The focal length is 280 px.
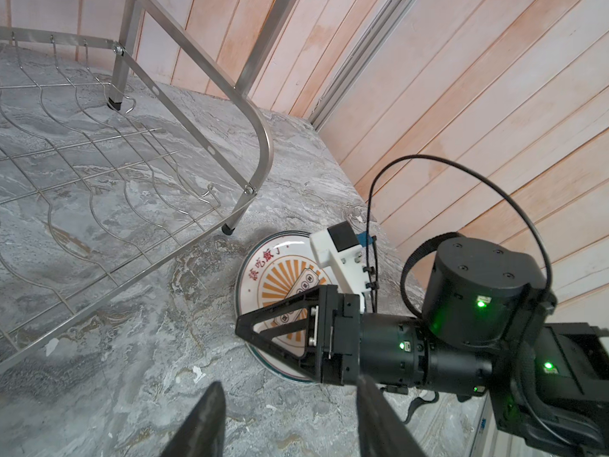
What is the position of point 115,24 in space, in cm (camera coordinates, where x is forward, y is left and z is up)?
(38.9, 26.8, 26.8)

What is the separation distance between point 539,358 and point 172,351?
28.7 centimetres

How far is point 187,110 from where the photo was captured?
1.554 feet

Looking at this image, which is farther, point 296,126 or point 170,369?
point 296,126

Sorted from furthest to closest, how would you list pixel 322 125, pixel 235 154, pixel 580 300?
pixel 322 125
pixel 580 300
pixel 235 154

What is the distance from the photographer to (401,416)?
0.386m

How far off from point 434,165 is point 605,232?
0.292 meters

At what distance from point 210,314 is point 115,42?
1.031ft

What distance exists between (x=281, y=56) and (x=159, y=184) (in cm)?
38.9

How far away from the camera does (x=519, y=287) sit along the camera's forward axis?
186 mm

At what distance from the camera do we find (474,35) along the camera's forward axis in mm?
573

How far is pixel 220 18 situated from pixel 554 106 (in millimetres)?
592

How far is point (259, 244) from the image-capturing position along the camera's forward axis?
35.5 cm

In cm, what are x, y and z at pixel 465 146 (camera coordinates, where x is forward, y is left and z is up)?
(60.3, -32.9, 15.7)

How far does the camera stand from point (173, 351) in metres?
0.259

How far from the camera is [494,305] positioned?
188mm

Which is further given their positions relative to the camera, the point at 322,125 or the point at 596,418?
the point at 322,125

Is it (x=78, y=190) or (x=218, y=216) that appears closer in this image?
(x=78, y=190)

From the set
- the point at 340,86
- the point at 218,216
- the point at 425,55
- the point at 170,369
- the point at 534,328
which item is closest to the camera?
the point at 534,328

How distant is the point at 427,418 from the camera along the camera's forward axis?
41.1 cm

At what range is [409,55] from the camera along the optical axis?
642 mm

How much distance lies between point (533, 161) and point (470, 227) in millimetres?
152

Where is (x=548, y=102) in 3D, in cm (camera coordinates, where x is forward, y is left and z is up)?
(52.3, -42.8, 20.7)
